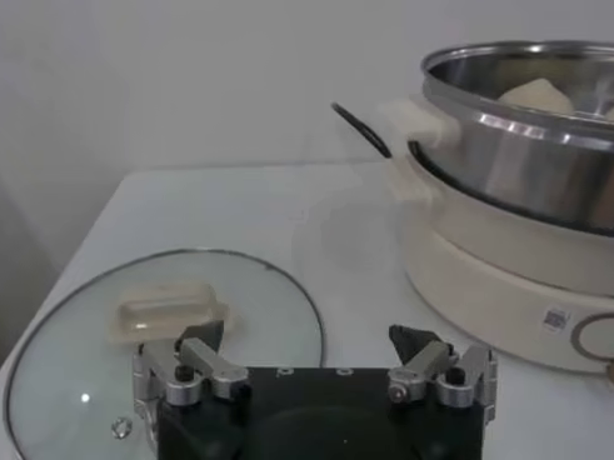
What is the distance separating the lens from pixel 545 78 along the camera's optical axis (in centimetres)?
46.3

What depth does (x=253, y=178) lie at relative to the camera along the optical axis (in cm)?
66.3

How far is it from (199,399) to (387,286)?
34.1 cm

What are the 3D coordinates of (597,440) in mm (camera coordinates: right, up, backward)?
(221, -161, -323)

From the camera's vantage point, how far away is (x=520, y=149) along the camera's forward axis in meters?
0.30

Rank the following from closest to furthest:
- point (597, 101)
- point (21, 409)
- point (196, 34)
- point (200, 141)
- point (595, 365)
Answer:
1. point (21, 409)
2. point (595, 365)
3. point (597, 101)
4. point (196, 34)
5. point (200, 141)

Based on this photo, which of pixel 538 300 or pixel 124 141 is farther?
pixel 124 141

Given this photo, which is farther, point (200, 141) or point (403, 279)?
point (200, 141)

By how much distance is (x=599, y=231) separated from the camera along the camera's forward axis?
29.1 centimetres

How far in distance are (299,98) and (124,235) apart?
0.33 metres

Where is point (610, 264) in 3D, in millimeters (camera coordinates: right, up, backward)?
(216, -25, -303)

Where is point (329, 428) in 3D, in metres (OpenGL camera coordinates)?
(0.007, -0.064, -0.132)

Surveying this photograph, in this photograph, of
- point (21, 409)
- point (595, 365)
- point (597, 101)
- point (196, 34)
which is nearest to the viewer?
point (21, 409)

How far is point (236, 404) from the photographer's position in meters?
0.14

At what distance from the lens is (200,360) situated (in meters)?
0.16

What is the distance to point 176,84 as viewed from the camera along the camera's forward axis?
1.979ft

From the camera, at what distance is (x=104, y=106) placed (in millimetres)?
605

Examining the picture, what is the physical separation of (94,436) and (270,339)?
16.2 cm

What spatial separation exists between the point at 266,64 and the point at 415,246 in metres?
0.36

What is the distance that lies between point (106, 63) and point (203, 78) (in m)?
0.14

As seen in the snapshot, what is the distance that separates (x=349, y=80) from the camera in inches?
25.03

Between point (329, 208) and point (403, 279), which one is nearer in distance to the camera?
point (403, 279)

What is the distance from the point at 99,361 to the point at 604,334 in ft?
1.37
